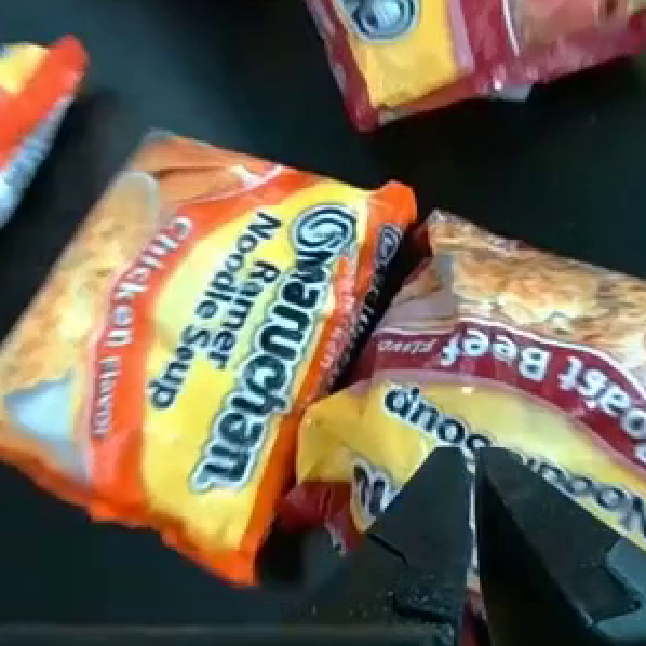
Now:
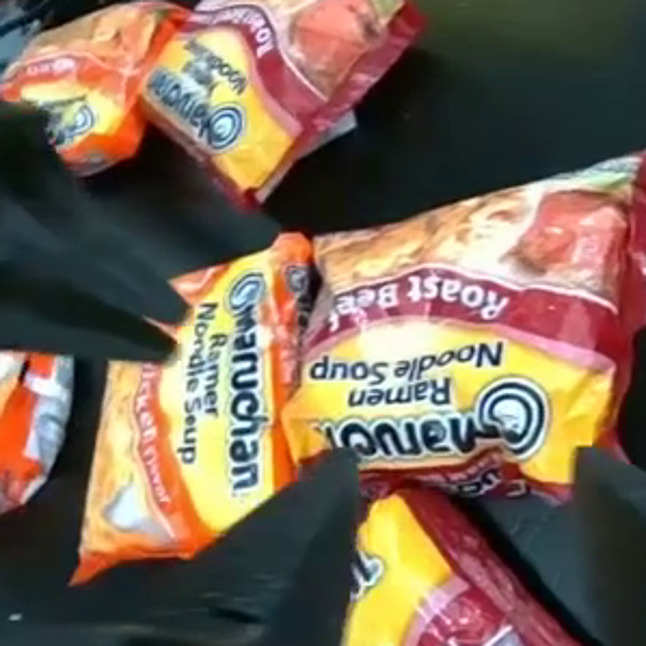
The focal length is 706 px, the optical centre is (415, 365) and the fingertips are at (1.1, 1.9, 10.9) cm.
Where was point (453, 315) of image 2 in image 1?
[603, 433]
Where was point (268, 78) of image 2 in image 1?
out of view
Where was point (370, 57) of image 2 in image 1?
[592, 37]
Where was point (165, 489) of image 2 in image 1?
[111, 420]
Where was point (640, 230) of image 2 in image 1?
out of view
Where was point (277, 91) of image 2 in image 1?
[471, 10]
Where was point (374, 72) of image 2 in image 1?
[584, 56]
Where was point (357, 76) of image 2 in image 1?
[564, 49]
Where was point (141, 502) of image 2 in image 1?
[69, 415]
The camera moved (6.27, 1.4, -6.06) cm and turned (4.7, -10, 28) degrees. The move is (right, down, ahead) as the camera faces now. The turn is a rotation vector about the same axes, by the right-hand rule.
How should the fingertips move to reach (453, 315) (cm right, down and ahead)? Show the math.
Match in image 1: (603, 433)
Lens distortion: small
Corrected for the turn = (603, 433) rotated by (-4.7, 10, -28) degrees = (765, 361)
Parallax in x = 765 - 453 = 312 px
Pixels from centre = 765 - 415 = 350 px
Depth = (focal length · move right - pixels from centre · move ahead) / parallax = (706 · 6.27 - 350 · (-6.06)) / 312 = (4426.62 - (-2121)) / 312 = 6547.62 / 312 = 21.0 cm
Right of the camera = (x - centre x) · depth / focal length = (453 - 415) · 21.0 / 706 = 1.1 cm
Down from the camera = (y - centre y) · depth / focal length = (315 - 365) · 21.0 / 706 = -1.5 cm
Offset = (right, down, depth) - fingertips = (1.1, -1.5, 21.0) - (1.1, 1.9, 10.9) = (0.0, -3.4, 10.1) cm
If I closed now, would that point be between the fingertips? no
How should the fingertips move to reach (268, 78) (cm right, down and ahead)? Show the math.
Match in image 1: out of view, so can't triangulate
Depth ≈ 29.9 cm
Right of the camera = (x - centre x) · depth / focal length = (268 - 415) · 29.9 / 706 = -6.2 cm
Down from the camera = (y - centre y) · depth / focal length = (78 - 365) · 29.9 / 706 = -12.2 cm
Offset = (right, down, depth) - fingertips = (-6.2, -12.2, 29.9) - (1.1, 1.9, 10.9) = (-7.3, -14.1, 19.0) cm
If I closed now, would that point be between the fingertips? no
